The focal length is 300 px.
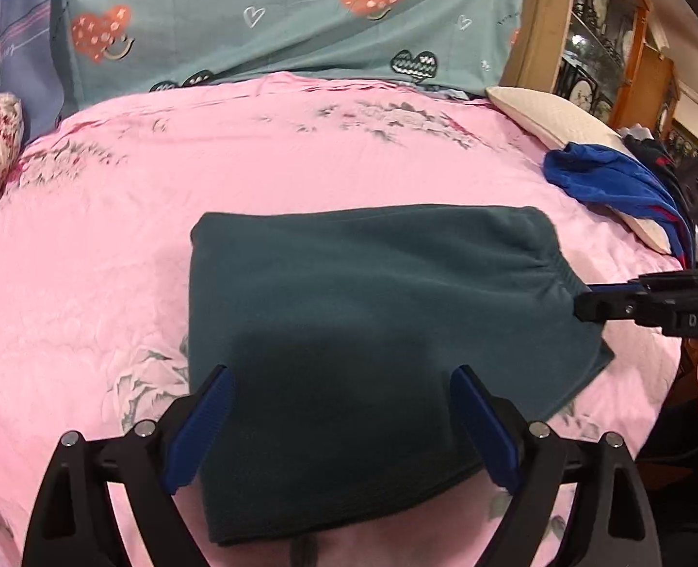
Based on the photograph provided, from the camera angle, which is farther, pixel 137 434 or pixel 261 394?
pixel 261 394

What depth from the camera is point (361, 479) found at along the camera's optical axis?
0.323ft

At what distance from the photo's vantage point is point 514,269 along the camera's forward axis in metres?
0.173

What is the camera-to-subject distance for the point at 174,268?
0.606 feet

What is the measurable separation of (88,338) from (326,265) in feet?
0.536

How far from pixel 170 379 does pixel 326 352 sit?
0.286 feet

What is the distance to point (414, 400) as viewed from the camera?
11.9 centimetres

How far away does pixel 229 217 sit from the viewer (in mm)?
172

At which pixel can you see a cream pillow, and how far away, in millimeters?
[549,114], 551 millimeters

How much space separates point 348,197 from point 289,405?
202mm

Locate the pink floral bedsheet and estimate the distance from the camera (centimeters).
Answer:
(99, 231), 19.9 centimeters

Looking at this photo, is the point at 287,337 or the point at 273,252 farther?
the point at 273,252

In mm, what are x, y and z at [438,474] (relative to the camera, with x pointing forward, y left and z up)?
(101, -38, -78)

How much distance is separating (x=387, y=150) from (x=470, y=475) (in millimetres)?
358

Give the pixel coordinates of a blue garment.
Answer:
(608, 182)

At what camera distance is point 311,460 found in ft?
0.332

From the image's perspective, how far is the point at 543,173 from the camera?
50.0 centimetres

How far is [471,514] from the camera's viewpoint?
0.096 metres

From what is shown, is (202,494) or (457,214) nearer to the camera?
(202,494)

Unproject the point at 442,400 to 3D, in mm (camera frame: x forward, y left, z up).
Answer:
(120, -41, -51)
